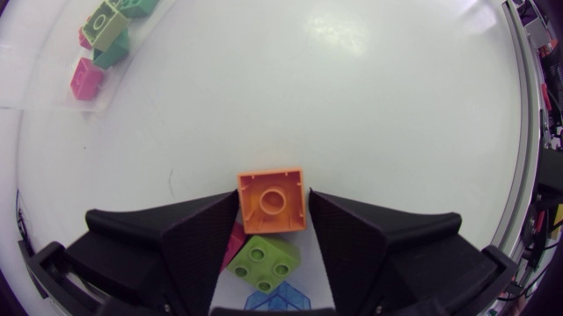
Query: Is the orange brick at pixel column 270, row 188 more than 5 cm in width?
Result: No
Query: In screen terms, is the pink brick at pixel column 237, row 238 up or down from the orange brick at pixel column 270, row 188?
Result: down
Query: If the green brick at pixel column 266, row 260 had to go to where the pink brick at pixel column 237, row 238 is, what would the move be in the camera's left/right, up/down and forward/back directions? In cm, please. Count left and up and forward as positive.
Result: 1.6, 1.1, 0.4
